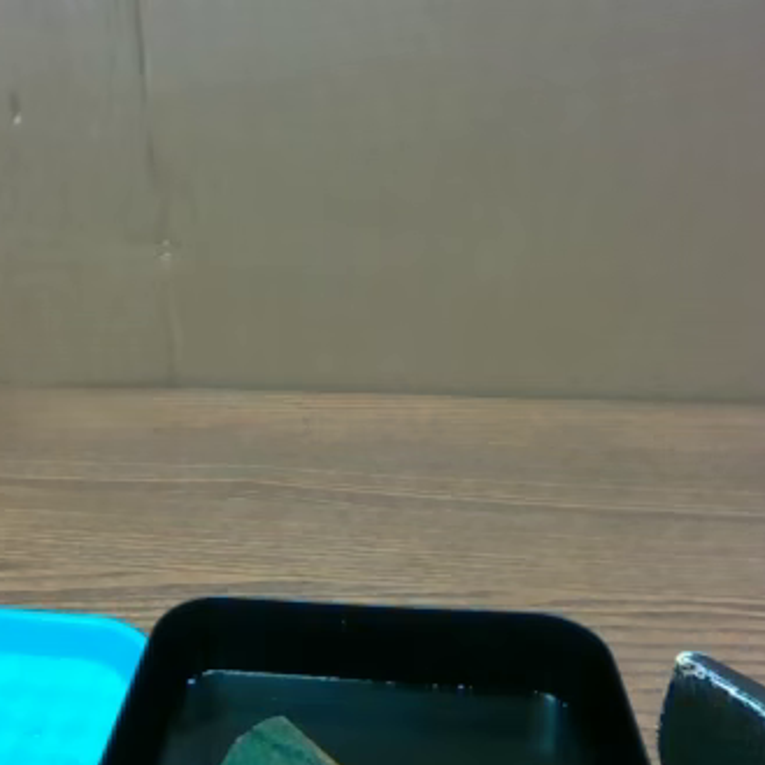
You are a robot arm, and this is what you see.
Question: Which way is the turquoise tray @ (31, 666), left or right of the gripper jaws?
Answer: left

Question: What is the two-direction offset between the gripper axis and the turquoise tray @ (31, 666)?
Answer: 125 mm to the left / 182 mm down

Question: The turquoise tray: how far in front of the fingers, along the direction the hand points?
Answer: about 199 mm

